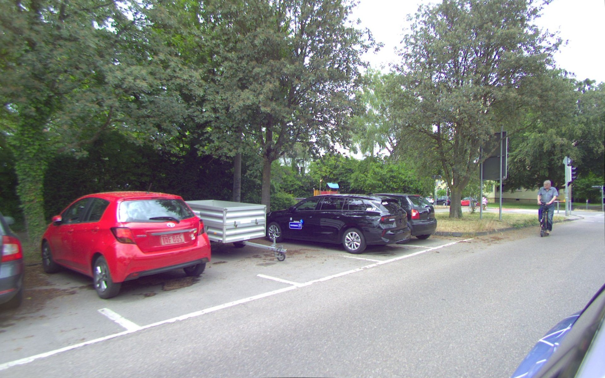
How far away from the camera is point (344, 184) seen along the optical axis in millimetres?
36605

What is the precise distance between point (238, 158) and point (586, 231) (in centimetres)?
1439

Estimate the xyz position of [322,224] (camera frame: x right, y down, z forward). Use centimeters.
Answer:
(67, 102, 857)

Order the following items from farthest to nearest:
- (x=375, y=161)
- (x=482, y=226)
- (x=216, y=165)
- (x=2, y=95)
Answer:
(x=375, y=161) → (x=216, y=165) → (x=482, y=226) → (x=2, y=95)

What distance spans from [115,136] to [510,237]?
14645mm

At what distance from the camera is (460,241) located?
929cm

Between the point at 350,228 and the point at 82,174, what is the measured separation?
10.5 metres

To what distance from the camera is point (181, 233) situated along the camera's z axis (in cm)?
504

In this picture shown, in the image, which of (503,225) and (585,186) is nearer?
(503,225)

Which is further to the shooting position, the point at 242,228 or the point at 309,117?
the point at 309,117

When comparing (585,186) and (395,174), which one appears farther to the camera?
(585,186)

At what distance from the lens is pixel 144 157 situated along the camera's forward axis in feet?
42.9

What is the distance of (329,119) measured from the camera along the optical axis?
10.4 metres

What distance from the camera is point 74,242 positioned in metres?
5.11

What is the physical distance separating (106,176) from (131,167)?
3.25ft

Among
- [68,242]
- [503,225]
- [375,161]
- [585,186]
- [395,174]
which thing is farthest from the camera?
[585,186]

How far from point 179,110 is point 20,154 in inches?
142

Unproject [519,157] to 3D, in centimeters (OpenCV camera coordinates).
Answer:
(2849, -347, 4032)

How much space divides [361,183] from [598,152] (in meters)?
30.6

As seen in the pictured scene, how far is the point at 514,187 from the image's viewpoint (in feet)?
157

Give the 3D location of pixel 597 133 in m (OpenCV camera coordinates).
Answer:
(34.02, -5.73, 35.55)

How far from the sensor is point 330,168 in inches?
1331

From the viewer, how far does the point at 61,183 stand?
11.6 m
